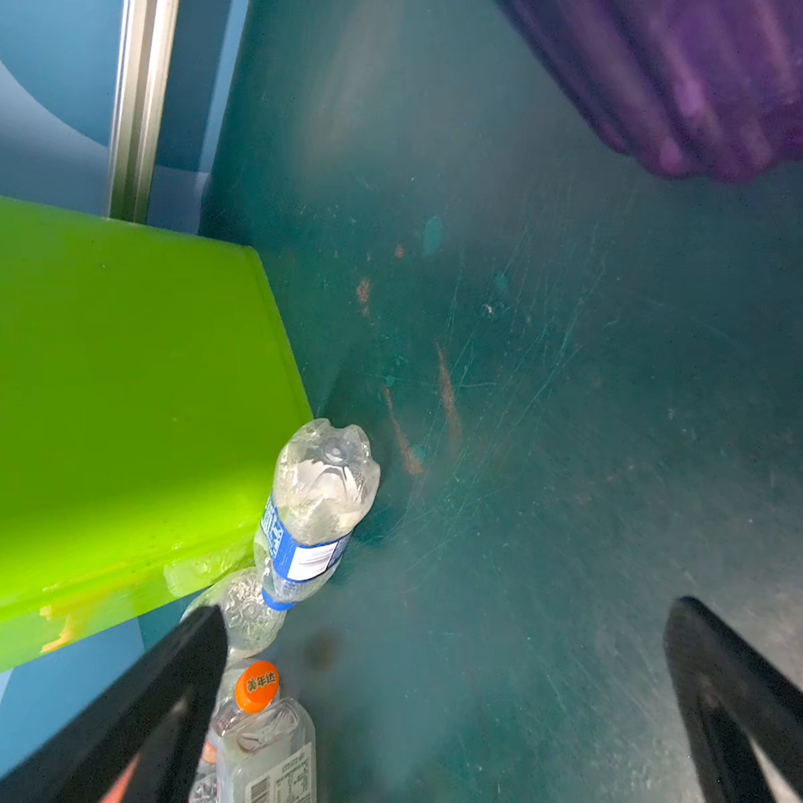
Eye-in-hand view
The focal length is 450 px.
Distance from the fingertips to the lime-green bin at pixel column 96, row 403: 0.250 metres.
Measured against the claw, the orange cap at pixel column 261, row 684 lies left.
In the wrist camera image, pointing straight at the orange cap at pixel column 261, row 684 requires the gripper to move down.
Along the tool axis, the orange cap at pixel column 261, row 684 sits beyond the tool tip by 0.153 metres.
